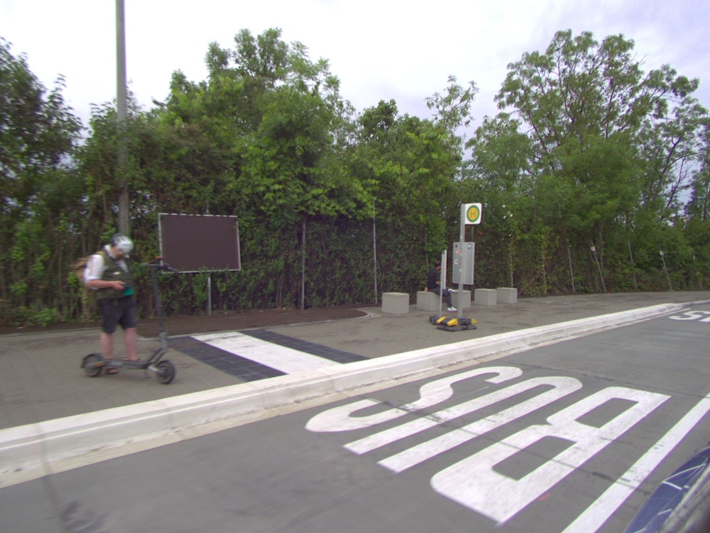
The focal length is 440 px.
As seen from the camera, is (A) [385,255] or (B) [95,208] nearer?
(B) [95,208]

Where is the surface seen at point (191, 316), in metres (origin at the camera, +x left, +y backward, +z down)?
(3.51, -9.26, 1.03)

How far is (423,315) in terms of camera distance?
437 inches

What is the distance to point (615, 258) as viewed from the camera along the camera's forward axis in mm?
24177

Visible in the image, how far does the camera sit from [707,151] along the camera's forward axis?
30.2 m

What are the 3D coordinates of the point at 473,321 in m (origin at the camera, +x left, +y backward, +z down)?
(-2.50, -9.63, 1.12)

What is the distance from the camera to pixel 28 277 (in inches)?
302

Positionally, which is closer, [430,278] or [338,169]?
[430,278]

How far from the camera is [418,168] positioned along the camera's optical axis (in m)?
13.9

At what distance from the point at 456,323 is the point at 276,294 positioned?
4.77 m

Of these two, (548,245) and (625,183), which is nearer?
(548,245)

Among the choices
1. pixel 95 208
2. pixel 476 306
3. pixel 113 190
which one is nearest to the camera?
pixel 113 190

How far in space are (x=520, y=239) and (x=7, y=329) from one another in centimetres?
1733

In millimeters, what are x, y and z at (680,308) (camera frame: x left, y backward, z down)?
(-11334, -16515, 1404)

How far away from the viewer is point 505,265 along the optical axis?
18.0m

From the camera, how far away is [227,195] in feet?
35.9

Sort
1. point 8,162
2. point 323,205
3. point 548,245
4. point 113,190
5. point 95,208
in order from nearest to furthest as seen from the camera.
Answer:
1. point 8,162
2. point 113,190
3. point 95,208
4. point 323,205
5. point 548,245

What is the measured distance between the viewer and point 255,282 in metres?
10.7

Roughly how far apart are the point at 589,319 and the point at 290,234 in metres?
7.61

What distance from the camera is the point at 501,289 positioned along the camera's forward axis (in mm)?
15794

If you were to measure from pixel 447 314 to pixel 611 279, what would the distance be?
1786 centimetres

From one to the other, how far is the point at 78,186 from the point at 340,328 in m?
6.15

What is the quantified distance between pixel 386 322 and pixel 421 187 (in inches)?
225
